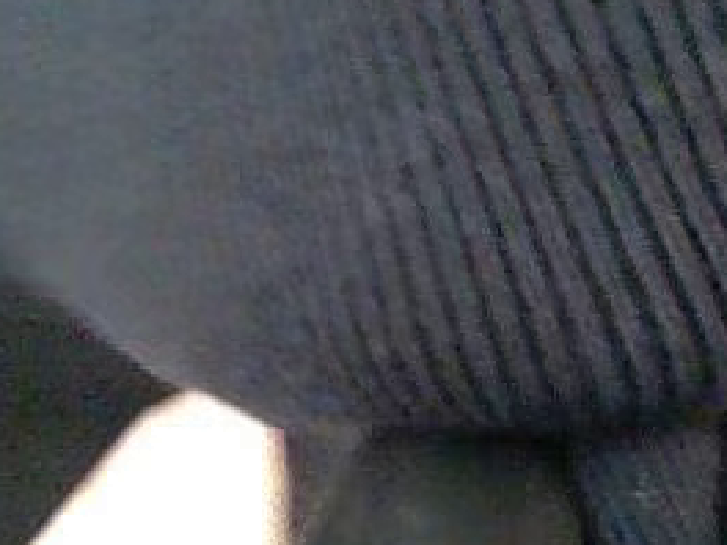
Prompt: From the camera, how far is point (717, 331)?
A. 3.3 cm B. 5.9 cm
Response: B

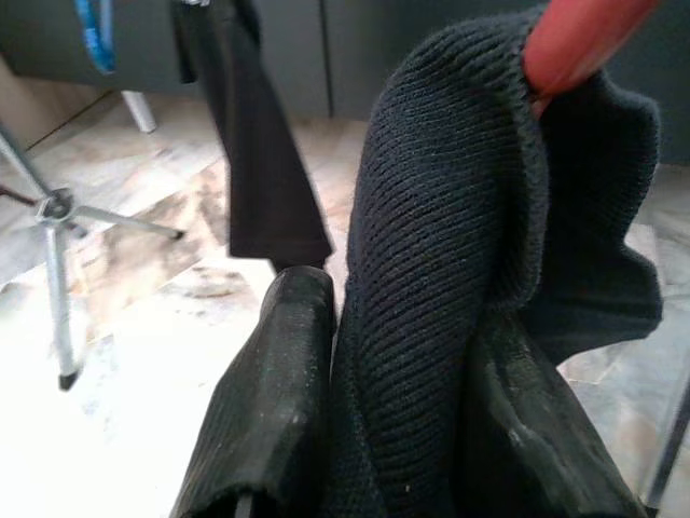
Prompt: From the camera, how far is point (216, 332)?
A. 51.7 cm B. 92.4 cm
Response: B

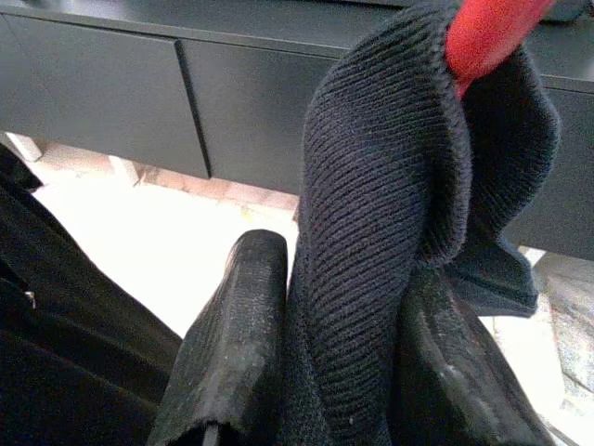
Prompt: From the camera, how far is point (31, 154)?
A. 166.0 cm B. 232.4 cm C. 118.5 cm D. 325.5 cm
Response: C

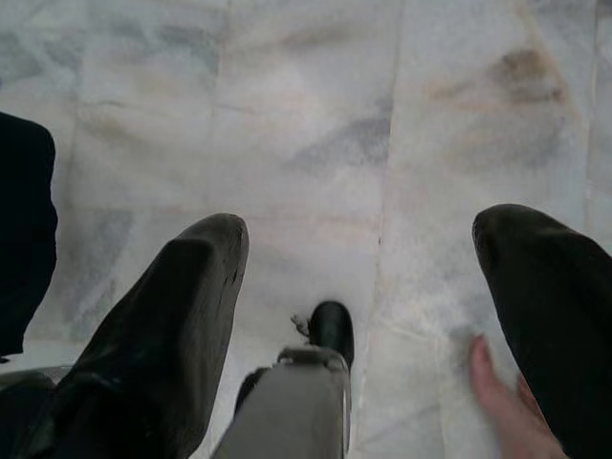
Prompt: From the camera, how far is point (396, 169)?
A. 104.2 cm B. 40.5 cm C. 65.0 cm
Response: C

